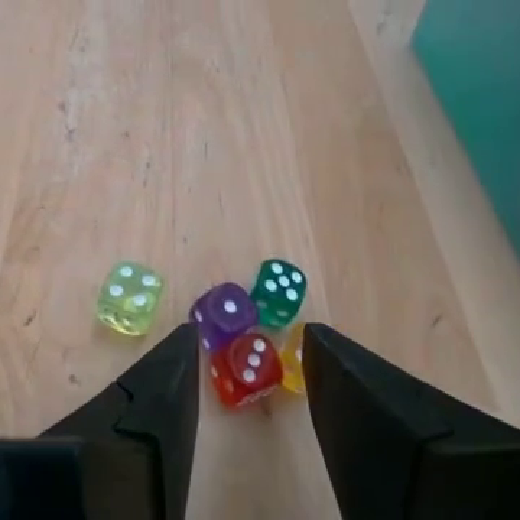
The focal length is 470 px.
If a zoomed-in crop is centered on the small yellow-green die located at 133,286 and I want it on the red die located at 246,363 instead, which way do I slide the crop, right or left?
right

If x increases rightward in the image, is the image x of the small yellow-green die located at 133,286 minus the image x of the lavender dice located at 223,312 negative or positive?
negative

